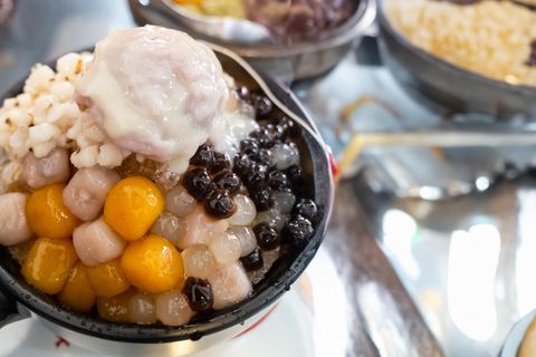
1. what is distance of the yellow taro ball at (133,206) to the camera
Reply in plain English.
Estimated at 25.1 cm.
2. What width must the gripper clear to close on the yellow taro ball at (133,206)? Reply in plain English.
That'd be about 2.4 cm.
